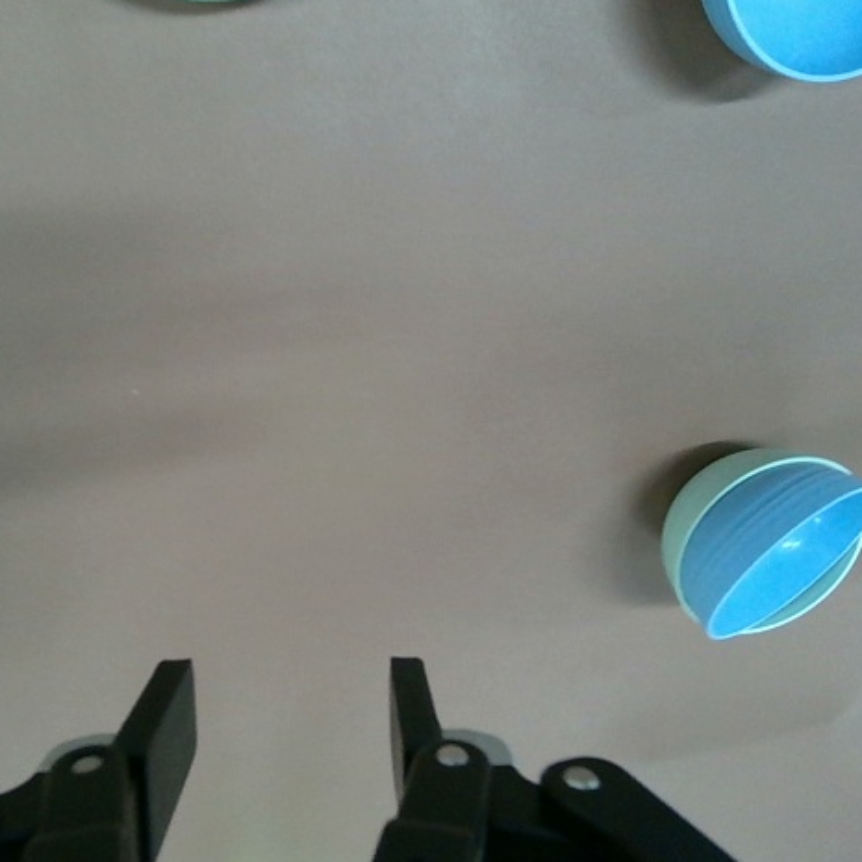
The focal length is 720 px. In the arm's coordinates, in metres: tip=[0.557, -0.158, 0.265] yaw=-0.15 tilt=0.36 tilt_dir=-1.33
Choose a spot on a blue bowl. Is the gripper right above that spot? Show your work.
Blue bowl: at (766, 555)
Where the gripper would land: (248, 343)
Offset right in the image ≈ 0.283 m
Offset up in the image ≈ -0.114 m
Image right, in the arm's axes = (cos(yaw), sin(yaw)) = (cos(-0.15), sin(-0.15)) = (0.989, -0.149)
Image up, in the arm's axes = (-sin(yaw), cos(yaw)) = (0.149, 0.989)
Move = offset right × image right + offset up × image up = 0.283 × (0.989, -0.149) + (-0.114) × (0.149, 0.989) = (0.263, -0.155) m
Target = tip + move = (0.557, -0.158) + (0.263, -0.155) = (0.820, -0.313) m
Distance to move = √(0.263² + (-0.155)²) = 0.305 m
Lined up (within 0.02 m)? 0.305 ≥ 0.02, so no
